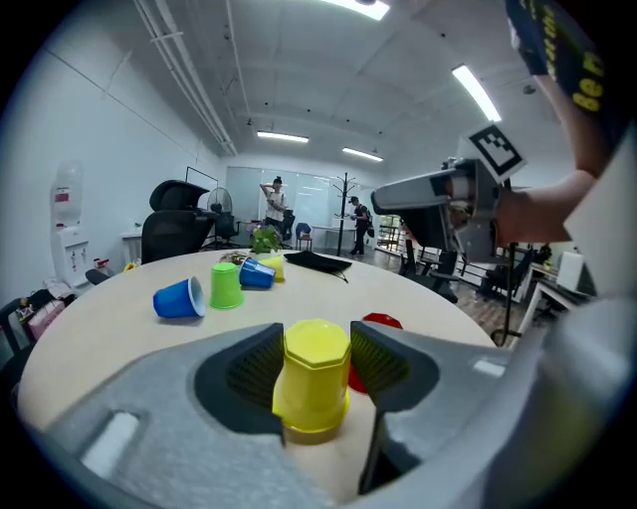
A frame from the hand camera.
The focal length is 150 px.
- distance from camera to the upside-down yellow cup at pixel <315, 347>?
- ~0.09 m
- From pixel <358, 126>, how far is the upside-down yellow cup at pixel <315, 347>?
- ~5.12 m
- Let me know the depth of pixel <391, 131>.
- ~3.39 m
